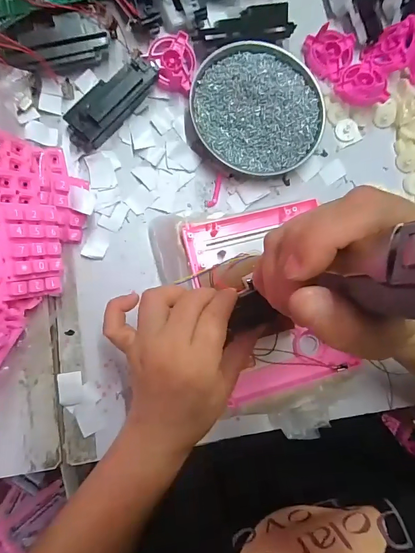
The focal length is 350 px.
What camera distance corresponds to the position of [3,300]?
0.895ft

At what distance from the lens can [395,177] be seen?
396 millimetres

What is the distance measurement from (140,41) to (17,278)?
267 mm

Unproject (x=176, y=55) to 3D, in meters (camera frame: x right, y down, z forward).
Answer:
(-0.031, -0.220, 0.350)

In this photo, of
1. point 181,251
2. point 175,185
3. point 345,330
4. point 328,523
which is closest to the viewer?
point 345,330

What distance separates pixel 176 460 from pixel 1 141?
0.279 m

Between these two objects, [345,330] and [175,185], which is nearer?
[345,330]

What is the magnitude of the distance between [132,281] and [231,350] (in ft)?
0.409

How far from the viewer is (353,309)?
0.143 m

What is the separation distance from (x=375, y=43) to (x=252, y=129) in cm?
17.6

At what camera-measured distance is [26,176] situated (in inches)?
11.31

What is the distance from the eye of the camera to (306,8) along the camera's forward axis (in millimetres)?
410

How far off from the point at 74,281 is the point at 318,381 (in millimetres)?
248

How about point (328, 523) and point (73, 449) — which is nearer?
point (328, 523)

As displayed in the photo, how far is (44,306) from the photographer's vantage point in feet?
1.037

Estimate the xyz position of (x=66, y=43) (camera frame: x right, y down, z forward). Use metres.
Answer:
(-0.131, -0.217, 0.327)

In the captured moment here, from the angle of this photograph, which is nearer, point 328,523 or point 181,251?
point 328,523

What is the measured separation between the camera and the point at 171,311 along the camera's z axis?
25.8 centimetres

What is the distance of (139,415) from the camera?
27.0 centimetres

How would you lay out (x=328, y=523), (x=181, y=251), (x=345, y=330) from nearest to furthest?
(x=345, y=330) → (x=328, y=523) → (x=181, y=251)

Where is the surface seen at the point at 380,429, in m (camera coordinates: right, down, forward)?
(0.215, 0.189, 0.437)

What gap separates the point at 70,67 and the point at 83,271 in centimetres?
19.8

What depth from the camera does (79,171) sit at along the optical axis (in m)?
0.337
